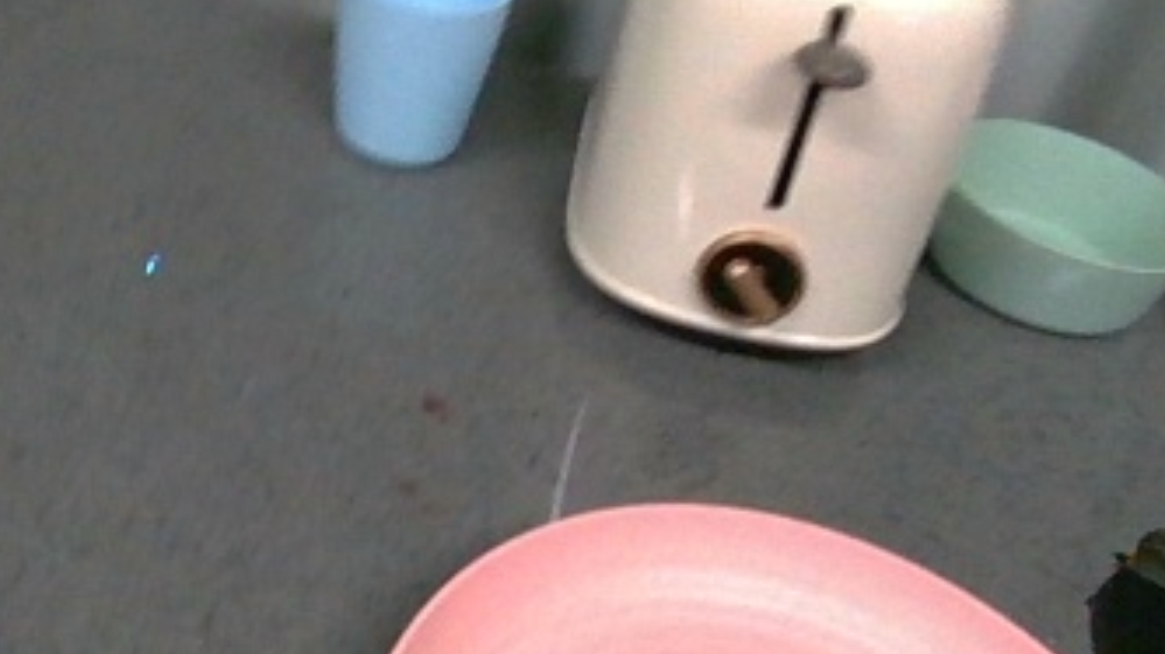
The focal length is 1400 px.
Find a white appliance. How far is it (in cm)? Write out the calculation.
Pixel: (792, 89)
Edge pixels: (624, 18), (969, 122)
Size in the image = sqrt((969 - 624)^2 + (122 - 18)^2) = 360 px
Actual size ≈ 12.7 cm
Distance = focal length * actual size / size in the image = 1400 * 12.7 / 360 = 49.4 cm
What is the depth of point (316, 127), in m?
0.687
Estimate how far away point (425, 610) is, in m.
0.389
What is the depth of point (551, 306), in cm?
57.6
